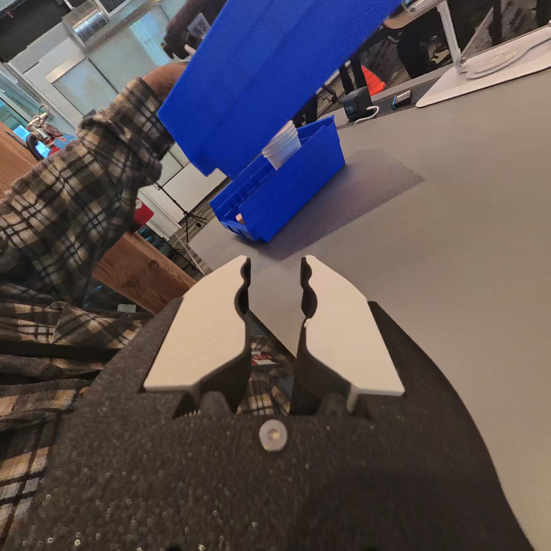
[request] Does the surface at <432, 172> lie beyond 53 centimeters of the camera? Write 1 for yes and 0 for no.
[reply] 0
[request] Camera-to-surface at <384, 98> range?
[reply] 67.1 centimeters
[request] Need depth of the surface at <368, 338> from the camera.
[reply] 7.7 centimeters
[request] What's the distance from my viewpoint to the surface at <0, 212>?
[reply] 26.9 centimeters
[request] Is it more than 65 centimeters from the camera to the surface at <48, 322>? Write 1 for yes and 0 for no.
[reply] 0
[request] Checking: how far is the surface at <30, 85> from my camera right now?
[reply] 332.6 centimeters
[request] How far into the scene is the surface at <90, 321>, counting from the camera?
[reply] 28.9 centimeters
